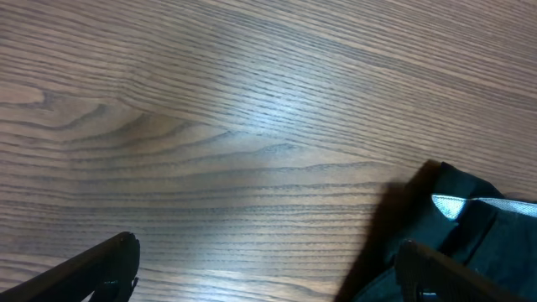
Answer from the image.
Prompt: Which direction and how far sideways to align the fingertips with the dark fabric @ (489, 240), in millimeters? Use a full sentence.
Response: To line the gripper up with the dark fabric @ (489, 240), it needs to move 204 mm right.

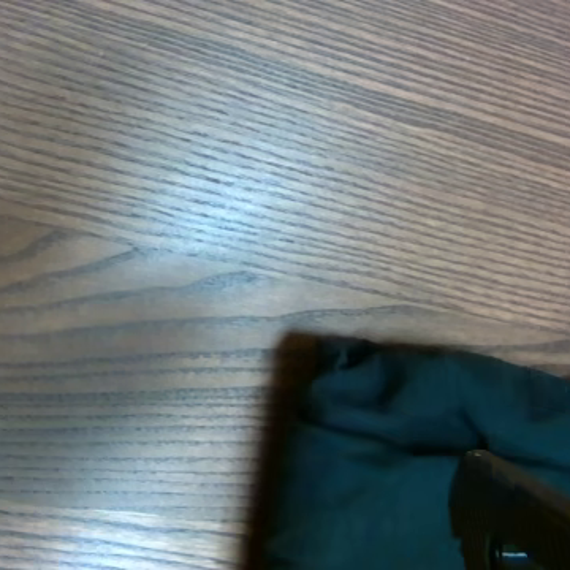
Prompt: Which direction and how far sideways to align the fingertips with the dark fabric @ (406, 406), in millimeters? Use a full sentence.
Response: To line the gripper up with the dark fabric @ (406, 406), it needs to move 89 mm right.

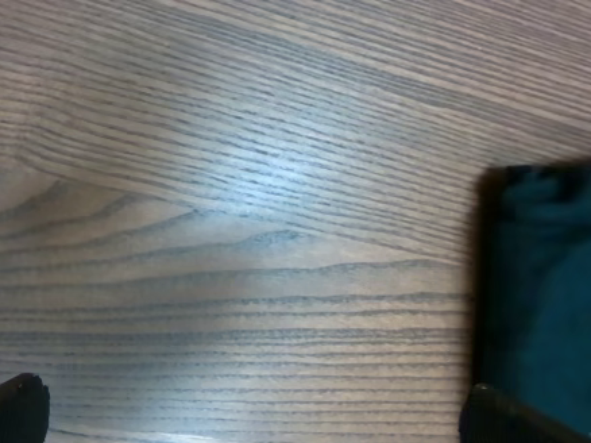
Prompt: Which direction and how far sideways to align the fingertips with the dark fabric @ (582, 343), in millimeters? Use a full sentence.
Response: To line the gripper up with the dark fabric @ (582, 343), it needs to move 189 mm right.

